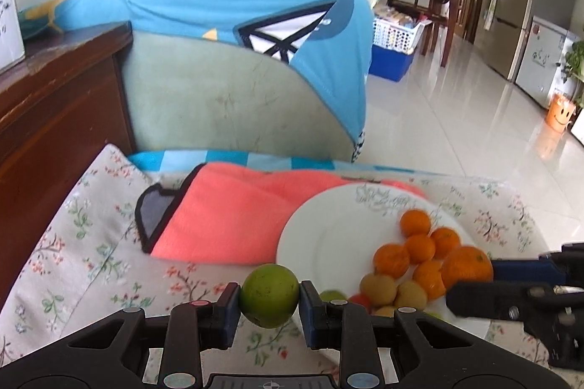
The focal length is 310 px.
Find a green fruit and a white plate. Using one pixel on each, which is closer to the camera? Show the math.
Green fruit: at (270, 292), depth ≈ 13.6 cm
White plate: at (331, 239), depth ≈ 28.2 cm
Compare the depths: 13.6 < 28.2
Answer: green fruit
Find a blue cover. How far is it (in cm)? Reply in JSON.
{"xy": [230, 4], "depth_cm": 28.8}
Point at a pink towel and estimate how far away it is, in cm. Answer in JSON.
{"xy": [228, 214], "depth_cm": 28.0}
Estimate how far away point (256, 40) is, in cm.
31.3
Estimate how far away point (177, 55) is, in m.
0.337
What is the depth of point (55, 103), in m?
0.237
